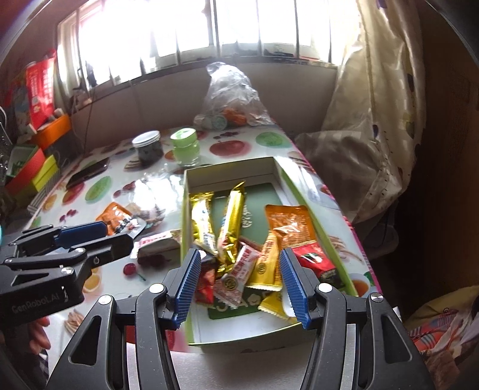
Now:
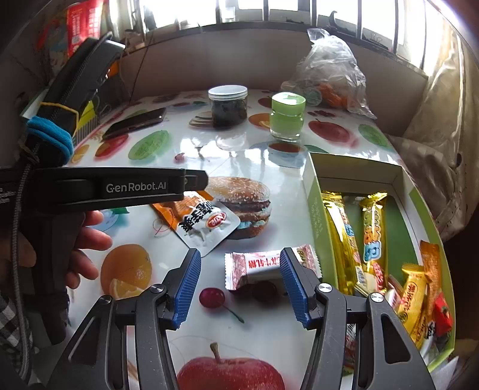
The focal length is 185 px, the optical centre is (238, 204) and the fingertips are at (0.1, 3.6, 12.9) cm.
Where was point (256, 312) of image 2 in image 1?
[152, 273]
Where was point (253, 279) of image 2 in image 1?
[147, 251]
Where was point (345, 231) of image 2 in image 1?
[203, 215]
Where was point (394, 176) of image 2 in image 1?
[271, 166]
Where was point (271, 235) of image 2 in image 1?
[164, 228]
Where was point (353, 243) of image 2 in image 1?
[207, 220]
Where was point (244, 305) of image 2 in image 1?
[146, 270]
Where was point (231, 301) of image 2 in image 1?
[139, 269]
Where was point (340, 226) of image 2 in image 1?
[198, 211]
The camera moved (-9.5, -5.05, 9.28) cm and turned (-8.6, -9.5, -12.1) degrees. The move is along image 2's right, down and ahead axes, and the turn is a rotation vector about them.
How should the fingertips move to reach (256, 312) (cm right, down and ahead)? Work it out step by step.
In image 1: (152, 273)
Lens distortion: large, but it mostly cancels out here
Without the rotation = (152, 273) rotated by (8.6, 9.5, 12.1) degrees = (181, 225)
Parallax in y = 225 - 312 = -87 px
Pixels from centre = 225 - 204 = 21 px
Depth = (focal length * move down - pixels from centre * move ahead) / parallax = (185 * (-5.05) - 21 * 9.28) / (-87) = (-934.25 - 194.88) / (-87) = -1129.13 / (-87) = 13.0 cm
Right of the camera ~ 1.4 cm
Down from the camera ~ 8.7 cm
From the fingertips = (right, down, depth) - fingertips = (1.4, 8.7, 13.0) - (0.1, 3.6, 12.9) = (1.3, 5.1, 0.1) cm
Between the fingers? no
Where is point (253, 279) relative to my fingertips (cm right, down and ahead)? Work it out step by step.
In image 1: (147, 251)
Lens distortion: too large to triangulate
Depth by eye ~ 13.0 cm
Right of the camera ~ 1.1 cm
Down from the camera ~ 5.6 cm
From the fingertips = (right, down, depth) - fingertips = (1.1, 5.6, 13.0) - (0.1, 3.6, 12.9) = (1.0, 2.0, 0.1) cm
Between the fingers? no
